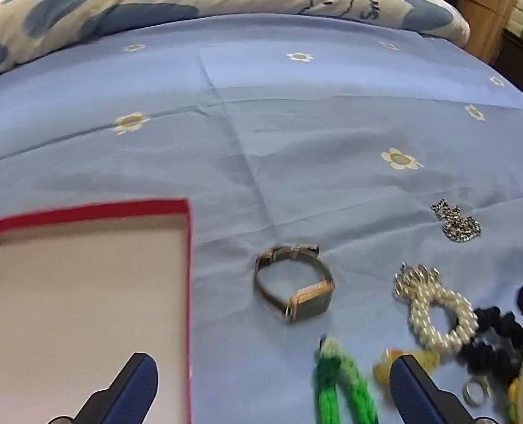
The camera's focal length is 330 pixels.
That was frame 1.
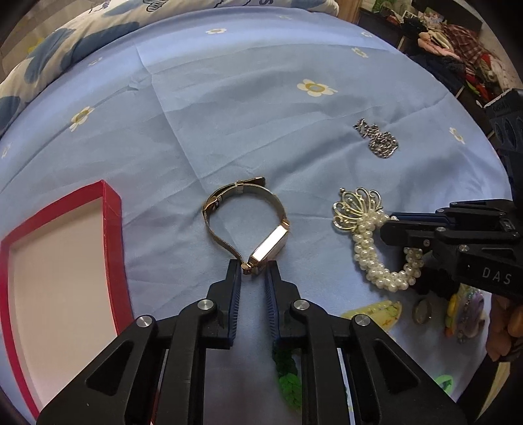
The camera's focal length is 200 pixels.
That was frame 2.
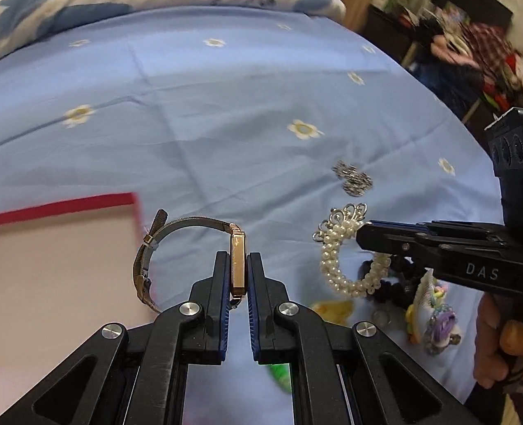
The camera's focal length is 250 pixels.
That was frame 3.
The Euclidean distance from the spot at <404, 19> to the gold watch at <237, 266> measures 210 centimetres.
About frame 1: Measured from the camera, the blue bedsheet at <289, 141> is 37 centimetres away.
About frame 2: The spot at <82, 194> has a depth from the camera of 12 centimetres.
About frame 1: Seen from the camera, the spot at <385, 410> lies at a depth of 18 centimetres.
